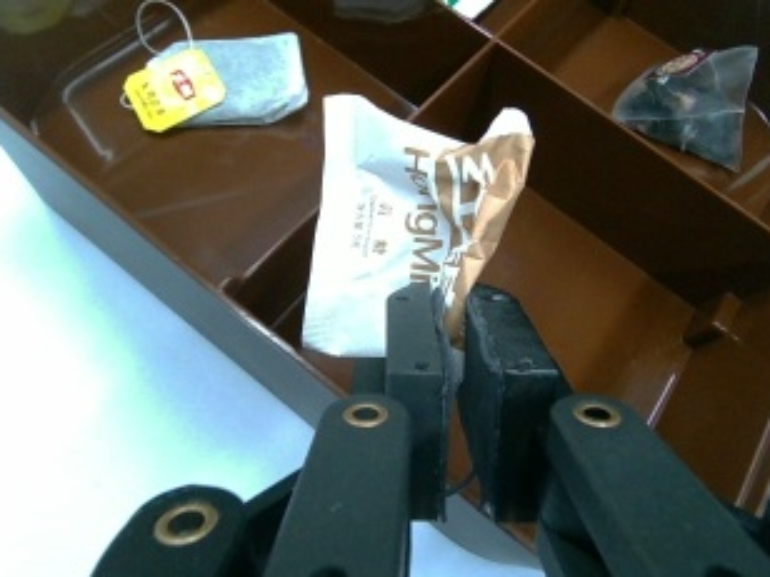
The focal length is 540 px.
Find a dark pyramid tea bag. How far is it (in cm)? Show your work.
Pixel: (696, 101)
Edge pixels: (624, 90), (745, 108)
Size in pixels = sqrt((745 - 624)^2 + (108 - 90)^2) = 122 px
Real size: about 4.8 cm
Depth = focal length * real size / size in pixels = 540 * 4.8 / 122 = 21.2 cm
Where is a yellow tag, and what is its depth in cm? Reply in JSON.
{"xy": [171, 93], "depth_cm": 19.6}
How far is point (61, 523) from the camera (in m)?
0.149
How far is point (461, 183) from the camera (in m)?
0.104
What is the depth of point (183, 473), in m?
0.159
